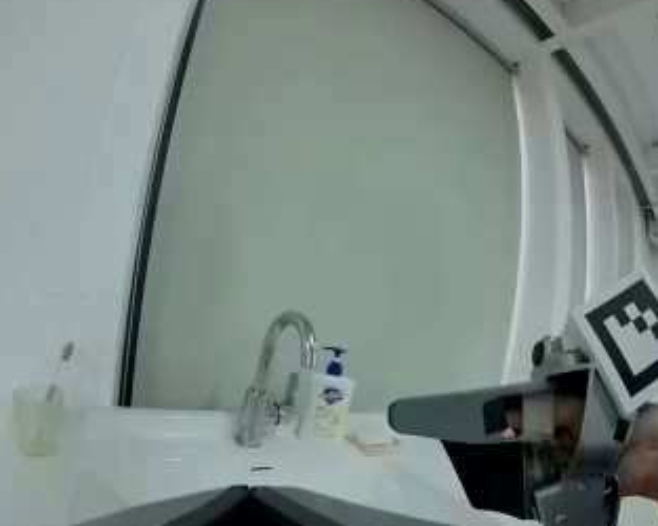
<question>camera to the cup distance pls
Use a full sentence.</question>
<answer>The z-distance from the camera to the cup is 28.4 centimetres.</answer>
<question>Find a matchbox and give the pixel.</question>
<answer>I can't see the matchbox here.</answer>
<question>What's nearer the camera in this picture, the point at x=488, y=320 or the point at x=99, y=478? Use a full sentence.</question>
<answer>The point at x=488, y=320 and the point at x=99, y=478 differ in depth, and the closer of them is the point at x=99, y=478.</answer>
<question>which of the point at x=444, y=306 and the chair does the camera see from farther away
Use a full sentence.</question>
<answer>I can't tell, because I don't see any chair.</answer>
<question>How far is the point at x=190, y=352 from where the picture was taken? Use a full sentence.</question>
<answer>As far as I can tell, the point at x=190, y=352 is 64.9 centimetres from the camera.</answer>
